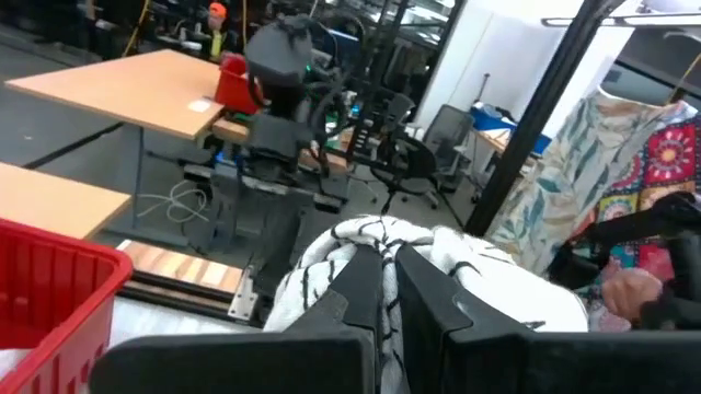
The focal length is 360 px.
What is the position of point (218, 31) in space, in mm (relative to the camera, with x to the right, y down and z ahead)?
(-1384, -1734, 3602)

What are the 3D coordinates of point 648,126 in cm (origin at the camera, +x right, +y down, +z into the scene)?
(176.5, -44.3, 209.5)

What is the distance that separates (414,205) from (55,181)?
3422mm

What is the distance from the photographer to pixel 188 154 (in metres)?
3.183

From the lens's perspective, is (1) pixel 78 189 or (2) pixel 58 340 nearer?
(2) pixel 58 340

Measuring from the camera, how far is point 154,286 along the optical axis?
0.817 metres

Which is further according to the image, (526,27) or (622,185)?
(526,27)

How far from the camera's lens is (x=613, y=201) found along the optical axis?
7.126ft

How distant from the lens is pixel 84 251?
0.568 metres

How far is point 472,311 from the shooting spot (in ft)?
0.213

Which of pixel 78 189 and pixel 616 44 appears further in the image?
pixel 616 44

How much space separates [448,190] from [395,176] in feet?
6.383

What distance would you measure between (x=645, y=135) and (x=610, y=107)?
500mm

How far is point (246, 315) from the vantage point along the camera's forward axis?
32.39 inches

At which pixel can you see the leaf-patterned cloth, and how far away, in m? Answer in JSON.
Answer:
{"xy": [377, 243], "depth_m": 0.109}

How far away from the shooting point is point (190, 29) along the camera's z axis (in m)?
3.554

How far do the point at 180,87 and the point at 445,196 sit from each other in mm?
3085

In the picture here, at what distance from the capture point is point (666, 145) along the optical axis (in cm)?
192.7
